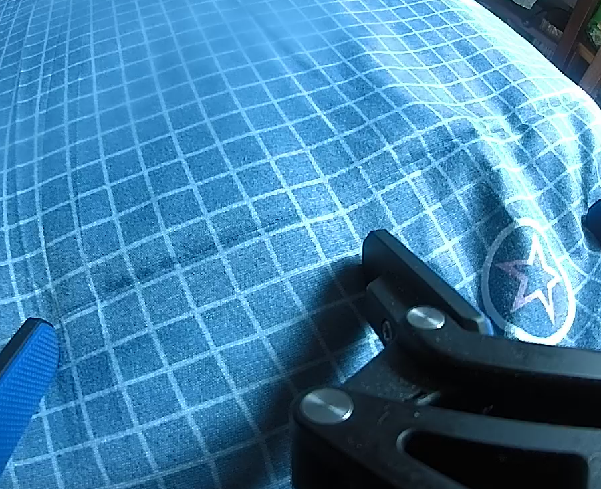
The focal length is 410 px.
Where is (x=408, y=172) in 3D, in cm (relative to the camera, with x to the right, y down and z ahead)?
(4.2, -2.7, 15.1)

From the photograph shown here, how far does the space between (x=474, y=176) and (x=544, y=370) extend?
0.100m

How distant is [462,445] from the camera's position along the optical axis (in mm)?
59

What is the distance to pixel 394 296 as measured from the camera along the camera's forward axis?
0.336 ft

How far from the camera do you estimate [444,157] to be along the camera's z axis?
0.154m

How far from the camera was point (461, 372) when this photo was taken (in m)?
0.072

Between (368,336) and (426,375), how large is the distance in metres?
0.043

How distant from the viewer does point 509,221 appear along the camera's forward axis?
138mm

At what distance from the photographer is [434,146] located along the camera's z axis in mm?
157

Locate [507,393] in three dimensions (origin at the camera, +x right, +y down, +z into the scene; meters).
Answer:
(0.041, 0.029, 0.069)

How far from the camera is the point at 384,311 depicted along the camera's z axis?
0.099 metres

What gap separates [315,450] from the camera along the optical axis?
64 mm

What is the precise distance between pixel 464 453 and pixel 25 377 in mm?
98

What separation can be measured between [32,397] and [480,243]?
0.486ft

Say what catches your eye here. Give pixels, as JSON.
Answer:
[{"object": "blue grid bedsheet", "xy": [169, 89]}]
